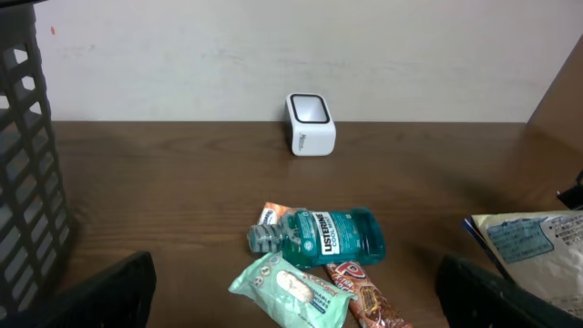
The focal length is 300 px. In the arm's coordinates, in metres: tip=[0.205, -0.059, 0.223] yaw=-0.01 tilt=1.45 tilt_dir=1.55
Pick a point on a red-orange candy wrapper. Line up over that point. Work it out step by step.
Red-orange candy wrapper: pixel (375, 313)
Going straight down, the gripper lands: below the image
Offset right in the image: about 0.127 m
Offset up in the image: about 0.122 m
Image right, in the arm's axes = (cos(yaw), sin(yaw)) = (cos(-0.01), sin(-0.01)) = (1.000, -0.010)
Image up, in the arm's axes = (-sin(yaw), cos(yaw)) = (0.010, 1.000)
Move = offset right * image right + offset up * image up = 0.127 * (1.000, -0.010) + 0.122 * (0.010, 1.000) = (0.128, 0.121) m
Goal = tip + move = (0.205, -0.059) + (0.128, 0.121) = (0.333, 0.062) m
Distance to move = sqrt(0.128^2 + 0.121^2) = 0.176 m
Lined up before moving (within 0.02 m)? 0.176 >= 0.02, so no
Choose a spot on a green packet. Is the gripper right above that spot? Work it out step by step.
Green packet: pixel (301, 300)
Going straight down, the gripper lands: below the image
Offset right in the image: about 0.040 m
Offset up in the image: about 0.120 m
Image right, in the arm's axes = (cos(yaw), sin(yaw)) = (cos(-0.01), sin(-0.01)) = (1.000, -0.010)
Image up, in the arm's axes = (-sin(yaw), cos(yaw)) = (0.010, 1.000)
Move = offset right * image right + offset up * image up = 0.040 * (1.000, -0.010) + 0.120 * (0.010, 1.000) = (0.041, 0.120) m
Goal = tip + move = (0.205, -0.059) + (0.041, 0.120) = (0.246, 0.061) m
Distance to move = sqrt(0.041^2 + 0.120^2) = 0.127 m
Lined up (within 0.02 m)? 0.127 >= 0.02, so no
